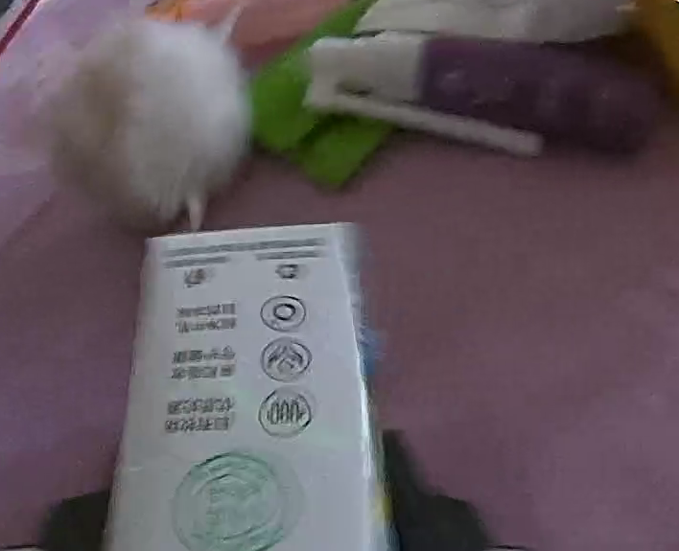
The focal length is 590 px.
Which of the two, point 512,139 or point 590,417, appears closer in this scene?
point 590,417

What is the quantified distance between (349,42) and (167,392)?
0.13 m

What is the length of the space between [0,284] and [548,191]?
0.19m

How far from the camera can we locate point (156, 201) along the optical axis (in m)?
0.18

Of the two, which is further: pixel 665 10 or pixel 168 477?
pixel 665 10

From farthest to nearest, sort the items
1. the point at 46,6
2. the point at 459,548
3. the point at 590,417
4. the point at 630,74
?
the point at 46,6
the point at 630,74
the point at 590,417
the point at 459,548

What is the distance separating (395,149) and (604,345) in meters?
0.09

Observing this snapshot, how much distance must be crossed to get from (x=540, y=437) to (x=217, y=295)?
7.6 centimetres

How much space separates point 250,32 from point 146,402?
179 millimetres

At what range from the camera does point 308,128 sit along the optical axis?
0.19m

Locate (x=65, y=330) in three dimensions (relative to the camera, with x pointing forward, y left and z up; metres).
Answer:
(0.175, 0.087, -0.017)

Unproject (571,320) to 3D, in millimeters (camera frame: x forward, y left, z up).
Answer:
(137, -57, -10)

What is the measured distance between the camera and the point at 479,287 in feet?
0.49

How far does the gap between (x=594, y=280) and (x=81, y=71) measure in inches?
6.24

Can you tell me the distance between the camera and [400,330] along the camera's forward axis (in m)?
0.15

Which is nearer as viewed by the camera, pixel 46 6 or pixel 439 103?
pixel 439 103

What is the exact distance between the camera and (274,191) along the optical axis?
187 mm

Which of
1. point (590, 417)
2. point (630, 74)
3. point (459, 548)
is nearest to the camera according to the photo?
point (459, 548)

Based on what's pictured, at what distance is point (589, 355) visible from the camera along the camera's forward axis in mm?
130

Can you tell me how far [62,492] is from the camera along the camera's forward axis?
5.55 inches

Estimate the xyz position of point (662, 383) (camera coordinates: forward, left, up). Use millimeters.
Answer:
(121, -75, -23)

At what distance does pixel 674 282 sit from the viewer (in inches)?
5.30

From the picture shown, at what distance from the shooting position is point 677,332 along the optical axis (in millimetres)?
127
